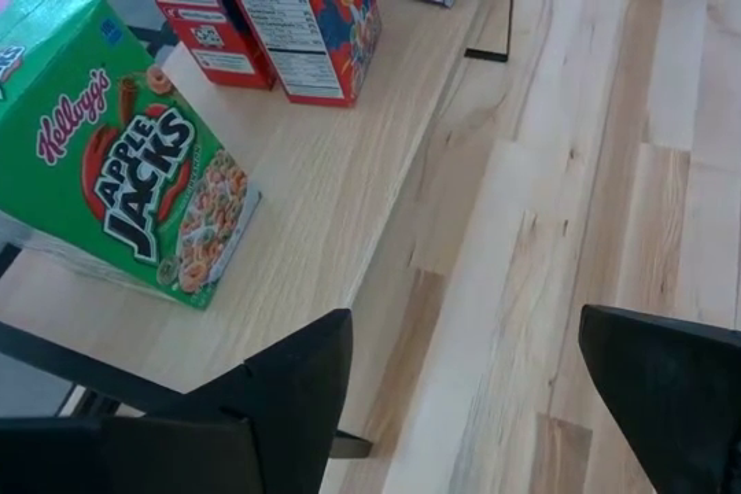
Break down the path from the hand to the red cereal box near (317, 34) into its three gripper-frame parts. Answer in cm.
Move the gripper 6.4 cm left, 8.1 cm up and 14.6 cm forward.
How far forward is the green cereal box near (110, 170), measured from the fingertips along where the gripper points? Answer in cm.
5.8 cm along the approach axis.
To line the hand up with the green cereal box near (110, 170), how far left or right, and how far up or down? Answer in cm.
12.1 cm left and 2.9 cm up, then it's aligned.
